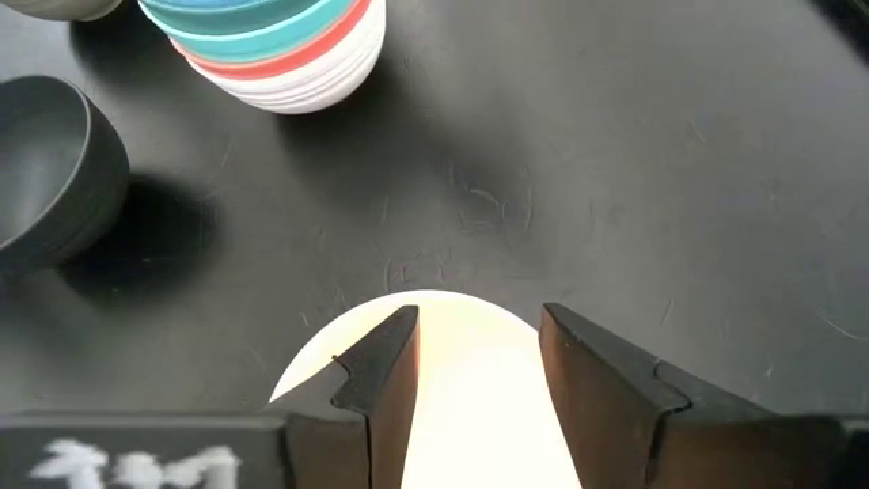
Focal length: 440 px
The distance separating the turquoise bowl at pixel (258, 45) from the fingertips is 8.9 inches.
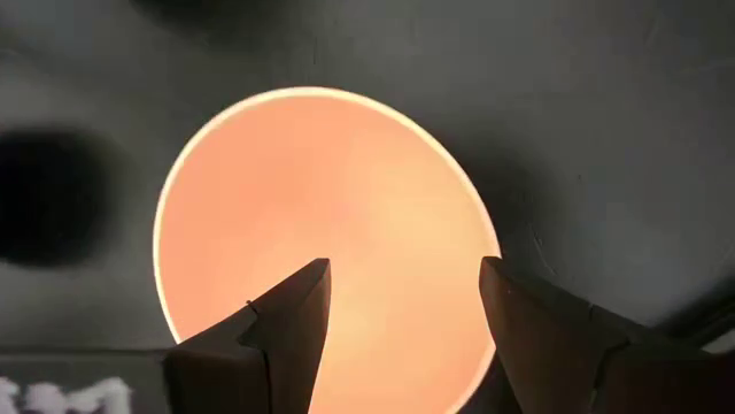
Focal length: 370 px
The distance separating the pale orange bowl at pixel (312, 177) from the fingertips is 3.8 inches.
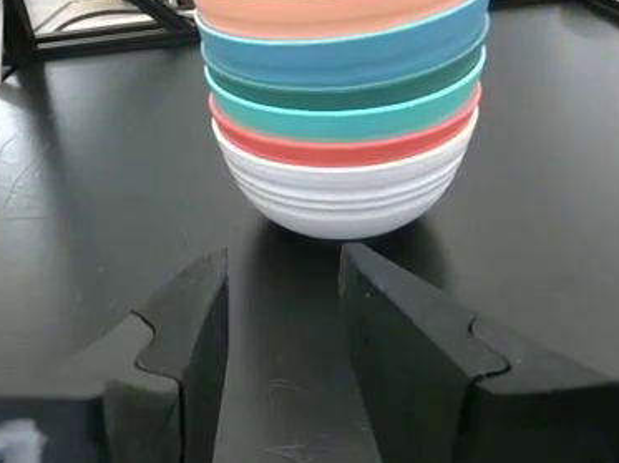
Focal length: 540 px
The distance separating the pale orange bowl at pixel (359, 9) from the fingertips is 5.8 inches.
